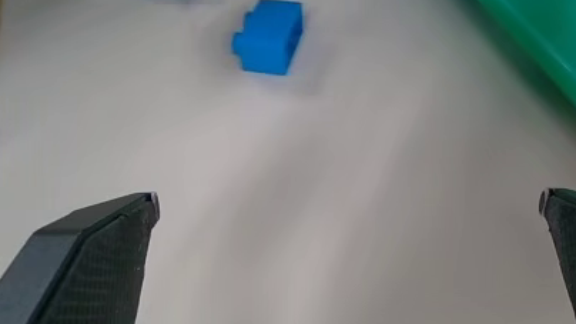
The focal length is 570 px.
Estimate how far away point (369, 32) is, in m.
0.253
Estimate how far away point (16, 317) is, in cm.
6.0
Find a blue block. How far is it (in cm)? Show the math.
Pixel: (265, 43)
Edge pixels: (262, 71), (272, 0)
Size in pixels = sqrt((272 - 262)^2 + (71 - 0)^2) = 72 px
Real size: about 3.0 cm
Depth = focal length * real size / size in pixels = 570 * 3.0 / 72 = 23.8 cm
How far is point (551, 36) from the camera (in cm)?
19.8
